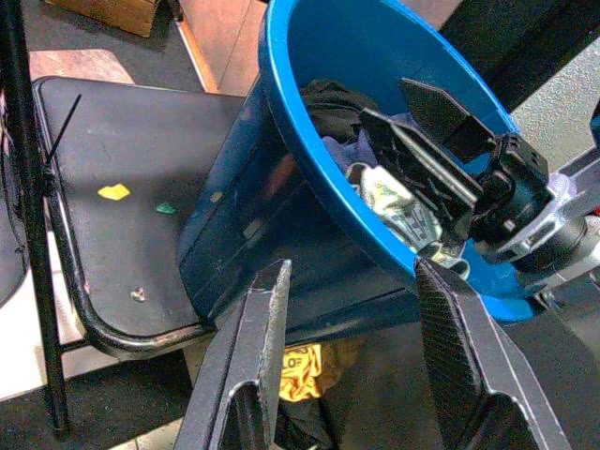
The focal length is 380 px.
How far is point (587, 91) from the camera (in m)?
0.533
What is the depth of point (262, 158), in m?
0.258
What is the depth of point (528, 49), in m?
0.442
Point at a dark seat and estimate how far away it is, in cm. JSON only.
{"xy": [148, 140], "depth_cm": 52.1}
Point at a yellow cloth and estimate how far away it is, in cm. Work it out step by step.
Pixel: (115, 192)
Endpoints: (101, 195), (127, 189)
Size in pixels = √((127 − 101)² + (195 − 189)²) = 27 px
True size ≈ 3.0 cm
Distance from the camera = focal length × true size ÷ size in pixels = 380 × 3.0 ÷ 27 = 42.2 cm
